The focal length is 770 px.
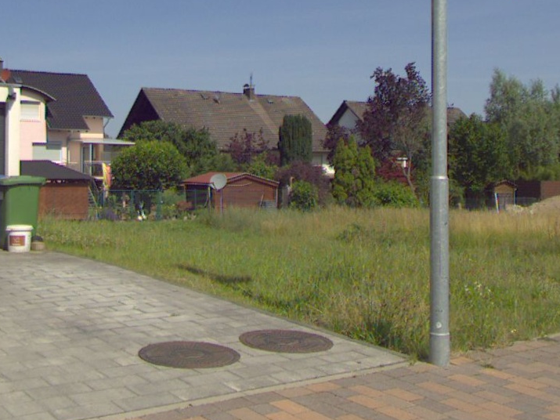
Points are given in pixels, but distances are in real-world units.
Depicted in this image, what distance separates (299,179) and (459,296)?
33622 millimetres

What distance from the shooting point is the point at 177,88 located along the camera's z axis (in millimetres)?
66277

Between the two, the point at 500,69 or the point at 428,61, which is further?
the point at 500,69

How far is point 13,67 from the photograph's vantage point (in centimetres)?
5800

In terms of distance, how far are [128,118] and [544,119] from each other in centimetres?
3454

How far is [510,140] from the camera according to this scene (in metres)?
61.4

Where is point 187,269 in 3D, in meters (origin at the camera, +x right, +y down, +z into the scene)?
(-1.13, 0.69, 9.30)

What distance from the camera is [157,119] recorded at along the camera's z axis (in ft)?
190

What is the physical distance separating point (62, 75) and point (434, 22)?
189 feet

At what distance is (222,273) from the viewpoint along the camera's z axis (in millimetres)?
9199

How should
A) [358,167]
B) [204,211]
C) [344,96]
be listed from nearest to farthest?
[204,211] < [358,167] < [344,96]

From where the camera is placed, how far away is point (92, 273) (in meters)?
8.44

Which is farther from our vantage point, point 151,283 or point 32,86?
point 32,86

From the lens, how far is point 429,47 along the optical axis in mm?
5684

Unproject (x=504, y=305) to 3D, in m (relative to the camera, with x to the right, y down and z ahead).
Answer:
(2.18, 0.89, 8.02)

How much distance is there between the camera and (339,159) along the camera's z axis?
44.6m

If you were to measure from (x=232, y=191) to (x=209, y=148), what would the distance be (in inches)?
651

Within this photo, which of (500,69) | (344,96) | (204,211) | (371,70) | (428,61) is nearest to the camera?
(428,61)

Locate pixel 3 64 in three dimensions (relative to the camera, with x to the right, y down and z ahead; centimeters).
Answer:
(-2099, -1052, 5593)

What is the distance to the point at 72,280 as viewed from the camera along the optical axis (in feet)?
26.4

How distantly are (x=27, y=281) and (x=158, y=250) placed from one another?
322 centimetres

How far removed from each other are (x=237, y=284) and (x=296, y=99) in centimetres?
6507

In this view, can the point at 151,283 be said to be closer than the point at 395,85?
Yes
